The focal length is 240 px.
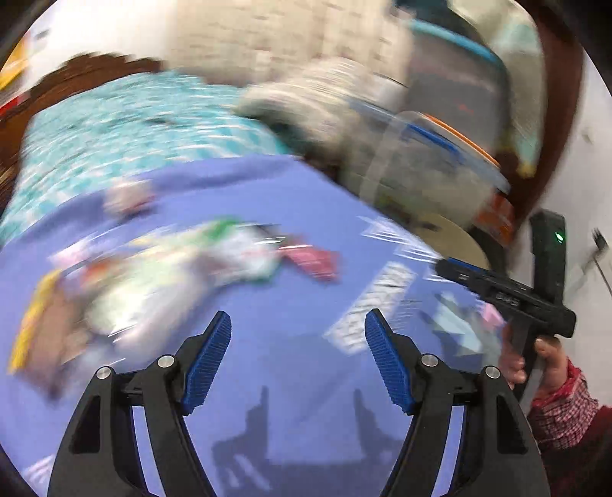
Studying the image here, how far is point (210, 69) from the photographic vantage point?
1266 mm

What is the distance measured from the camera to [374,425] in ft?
0.545

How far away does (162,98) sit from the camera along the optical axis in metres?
1.041

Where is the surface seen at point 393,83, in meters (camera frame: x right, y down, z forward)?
(0.225, -0.417, 0.416)

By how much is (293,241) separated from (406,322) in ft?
0.574

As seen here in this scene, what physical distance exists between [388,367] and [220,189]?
415mm

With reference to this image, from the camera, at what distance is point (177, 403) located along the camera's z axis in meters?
0.055

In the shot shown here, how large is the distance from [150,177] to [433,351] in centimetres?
53.2

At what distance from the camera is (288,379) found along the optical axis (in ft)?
0.623

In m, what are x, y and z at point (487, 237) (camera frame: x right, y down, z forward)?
(0.907, -0.091, 0.863)

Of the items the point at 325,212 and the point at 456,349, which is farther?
the point at 325,212

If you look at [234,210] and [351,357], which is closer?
[351,357]

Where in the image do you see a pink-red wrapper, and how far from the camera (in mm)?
(313, 262), 286 mm

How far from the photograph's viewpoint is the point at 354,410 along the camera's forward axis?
0.176 m

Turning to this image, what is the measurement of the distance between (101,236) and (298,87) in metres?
0.655

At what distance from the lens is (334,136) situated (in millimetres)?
589

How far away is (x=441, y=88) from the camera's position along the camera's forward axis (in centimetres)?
40.2

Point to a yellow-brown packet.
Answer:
(42, 325)

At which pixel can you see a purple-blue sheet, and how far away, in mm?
[290, 382], 188 mm

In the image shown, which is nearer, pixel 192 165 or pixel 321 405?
pixel 321 405
